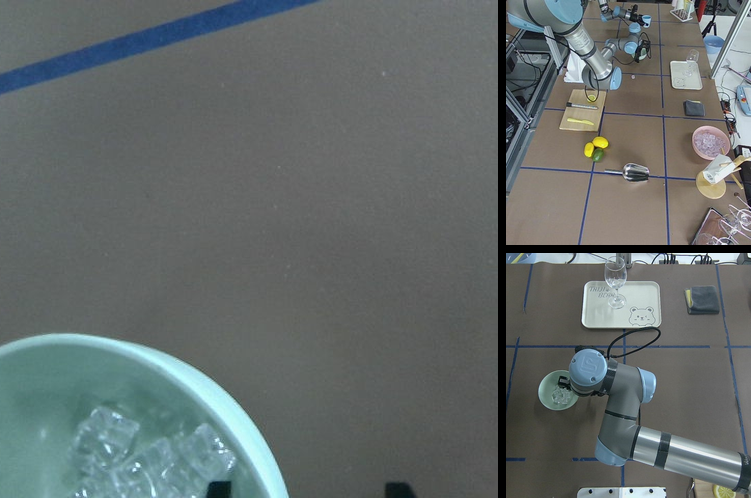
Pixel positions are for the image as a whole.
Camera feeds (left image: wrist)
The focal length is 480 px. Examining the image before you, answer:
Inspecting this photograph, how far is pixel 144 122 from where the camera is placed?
0.207 m

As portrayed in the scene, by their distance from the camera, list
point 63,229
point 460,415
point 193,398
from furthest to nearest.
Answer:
point 63,229 > point 193,398 > point 460,415

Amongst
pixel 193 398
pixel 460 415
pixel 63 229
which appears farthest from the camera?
pixel 63 229

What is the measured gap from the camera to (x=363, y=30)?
0.596 ft

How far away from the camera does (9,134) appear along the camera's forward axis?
0.227 meters

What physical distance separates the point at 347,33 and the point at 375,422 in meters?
0.146

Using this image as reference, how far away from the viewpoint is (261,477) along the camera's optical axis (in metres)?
0.171

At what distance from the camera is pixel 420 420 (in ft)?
0.545

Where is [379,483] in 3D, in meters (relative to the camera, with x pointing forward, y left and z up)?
(0.169, -0.046, -0.083)

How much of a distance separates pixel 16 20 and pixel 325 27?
0.490 ft

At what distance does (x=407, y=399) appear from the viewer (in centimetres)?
16.8

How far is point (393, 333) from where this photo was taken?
17.1 cm

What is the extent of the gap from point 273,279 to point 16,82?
0.506 ft

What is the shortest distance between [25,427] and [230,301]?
0.298 ft

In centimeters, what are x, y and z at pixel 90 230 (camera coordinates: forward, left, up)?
(21.1, 6.8, 0.8)

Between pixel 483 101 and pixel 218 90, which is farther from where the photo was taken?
pixel 218 90

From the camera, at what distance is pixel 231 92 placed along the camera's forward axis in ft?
0.643

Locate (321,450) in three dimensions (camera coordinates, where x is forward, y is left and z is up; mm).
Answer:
(175, -26, -74)

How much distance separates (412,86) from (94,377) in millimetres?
165

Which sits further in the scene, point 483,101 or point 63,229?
point 63,229

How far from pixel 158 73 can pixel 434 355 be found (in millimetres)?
158

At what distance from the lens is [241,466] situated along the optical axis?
0.183m

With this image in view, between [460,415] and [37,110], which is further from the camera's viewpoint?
[37,110]
